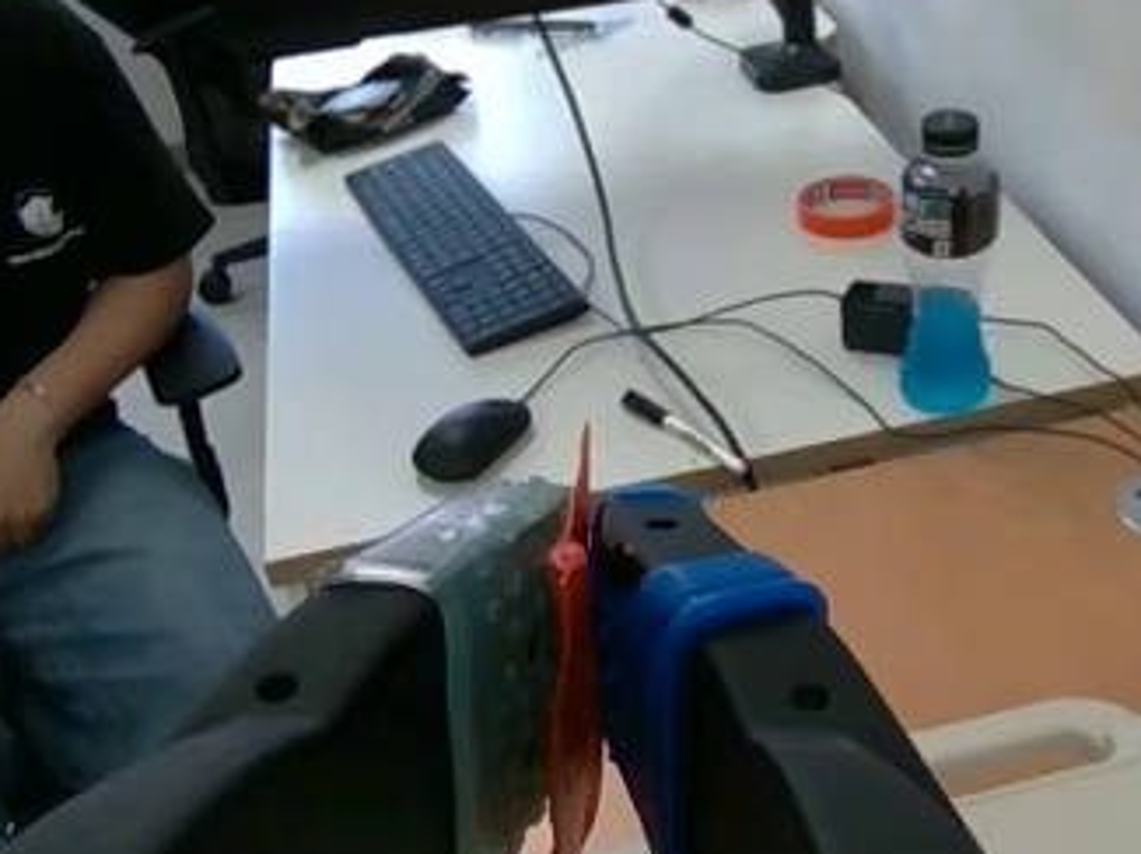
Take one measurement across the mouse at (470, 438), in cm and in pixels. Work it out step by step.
Real size ~ 8.9 cm
Edges: (425, 479), (512, 402)
Size in pixels = sqrt((512 - 425)**2 + (479 - 402)**2) = 116 px
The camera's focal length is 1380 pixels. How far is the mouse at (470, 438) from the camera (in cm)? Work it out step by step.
Depth = focal length * real size / size in pixels = 1380 * 8.9 / 116 = 105.9 cm
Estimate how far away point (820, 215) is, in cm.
125.9
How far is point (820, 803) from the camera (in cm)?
7.9
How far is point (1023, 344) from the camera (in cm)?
108.5
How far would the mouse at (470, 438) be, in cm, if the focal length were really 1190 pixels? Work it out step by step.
Depth = focal length * real size / size in pixels = 1190 * 8.9 / 116 = 91.3 cm
